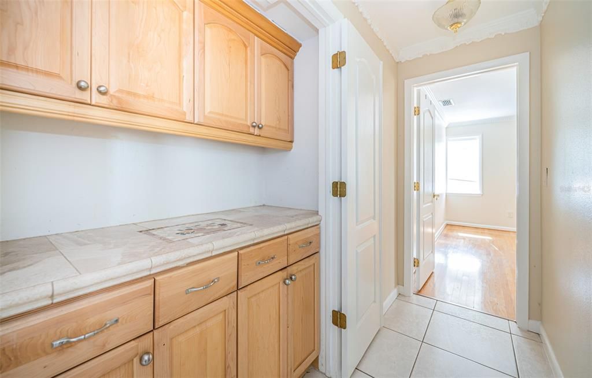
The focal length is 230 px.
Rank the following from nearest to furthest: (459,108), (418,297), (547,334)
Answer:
(547,334) < (418,297) < (459,108)

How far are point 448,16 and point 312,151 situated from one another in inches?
49.1

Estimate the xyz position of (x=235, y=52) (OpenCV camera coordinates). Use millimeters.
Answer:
(-342, -768, 1315)

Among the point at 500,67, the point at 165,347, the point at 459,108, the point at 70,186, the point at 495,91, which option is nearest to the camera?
the point at 165,347

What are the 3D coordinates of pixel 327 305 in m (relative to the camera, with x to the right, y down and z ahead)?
(0.19, 0.72, 1.44)

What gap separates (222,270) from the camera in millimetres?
906

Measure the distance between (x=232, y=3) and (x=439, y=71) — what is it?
6.30ft

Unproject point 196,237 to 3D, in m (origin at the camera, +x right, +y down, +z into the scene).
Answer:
(-0.40, 0.19, 0.93)

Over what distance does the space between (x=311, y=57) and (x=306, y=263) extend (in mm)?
1398

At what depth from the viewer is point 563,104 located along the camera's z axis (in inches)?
51.4

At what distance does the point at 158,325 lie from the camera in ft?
2.39

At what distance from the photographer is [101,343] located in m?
0.61

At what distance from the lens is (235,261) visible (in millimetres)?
951

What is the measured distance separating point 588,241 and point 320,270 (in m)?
1.23

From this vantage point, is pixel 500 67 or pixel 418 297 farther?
pixel 418 297

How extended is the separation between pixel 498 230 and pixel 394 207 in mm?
4556

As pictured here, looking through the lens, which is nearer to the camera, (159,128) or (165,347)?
(165,347)

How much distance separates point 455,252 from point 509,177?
283cm

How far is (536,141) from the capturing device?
5.88 feet

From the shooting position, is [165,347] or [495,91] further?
[495,91]

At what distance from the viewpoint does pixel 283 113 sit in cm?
164

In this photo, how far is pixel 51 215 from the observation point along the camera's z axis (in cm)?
98

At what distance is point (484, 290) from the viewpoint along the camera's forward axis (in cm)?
249
